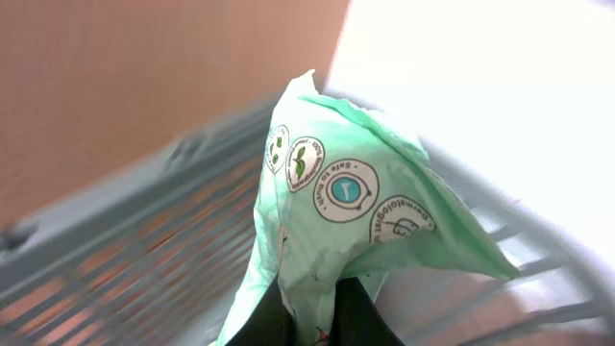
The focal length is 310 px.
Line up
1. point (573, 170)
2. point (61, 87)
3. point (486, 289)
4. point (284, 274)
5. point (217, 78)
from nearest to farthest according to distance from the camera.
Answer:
point (284, 274)
point (61, 87)
point (486, 289)
point (217, 78)
point (573, 170)

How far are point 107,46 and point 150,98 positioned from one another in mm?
60

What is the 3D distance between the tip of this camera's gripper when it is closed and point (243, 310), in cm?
3.4

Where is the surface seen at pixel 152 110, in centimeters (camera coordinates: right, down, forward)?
(-15.1, -6.1, 29.9)

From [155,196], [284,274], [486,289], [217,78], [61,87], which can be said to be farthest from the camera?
[217,78]

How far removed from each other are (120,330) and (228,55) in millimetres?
280

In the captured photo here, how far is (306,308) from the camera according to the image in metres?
0.075

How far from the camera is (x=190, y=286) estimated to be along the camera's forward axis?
0.986 ft

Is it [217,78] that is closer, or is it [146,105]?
[146,105]

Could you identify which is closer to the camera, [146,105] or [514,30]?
[146,105]

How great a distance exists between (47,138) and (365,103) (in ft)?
1.373

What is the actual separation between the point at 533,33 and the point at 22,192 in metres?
0.516

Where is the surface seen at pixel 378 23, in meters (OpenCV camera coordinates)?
(0.099, -0.216, 0.447)

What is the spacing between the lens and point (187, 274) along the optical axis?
0.928 feet

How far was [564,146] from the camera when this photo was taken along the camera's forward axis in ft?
1.207

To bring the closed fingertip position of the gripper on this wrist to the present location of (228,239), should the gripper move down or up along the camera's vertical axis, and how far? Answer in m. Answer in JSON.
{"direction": "down", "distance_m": 0.031}

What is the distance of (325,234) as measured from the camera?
7.7 cm

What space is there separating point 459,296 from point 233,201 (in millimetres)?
234

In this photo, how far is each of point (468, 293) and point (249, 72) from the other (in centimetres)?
33.6

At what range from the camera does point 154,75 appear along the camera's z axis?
0.926ft

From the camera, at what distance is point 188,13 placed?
0.917 ft

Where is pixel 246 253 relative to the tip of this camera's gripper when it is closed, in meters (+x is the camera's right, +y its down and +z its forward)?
(-0.072, 0.058, 0.266)

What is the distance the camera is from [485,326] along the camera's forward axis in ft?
0.923

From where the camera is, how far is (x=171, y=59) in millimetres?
288

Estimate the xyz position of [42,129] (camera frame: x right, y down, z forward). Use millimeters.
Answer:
(-201, -33, 232)

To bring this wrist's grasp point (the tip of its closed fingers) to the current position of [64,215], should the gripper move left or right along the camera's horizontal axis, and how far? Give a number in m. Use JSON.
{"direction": "left", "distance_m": 0.129}

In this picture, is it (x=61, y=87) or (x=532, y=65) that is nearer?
(x=61, y=87)
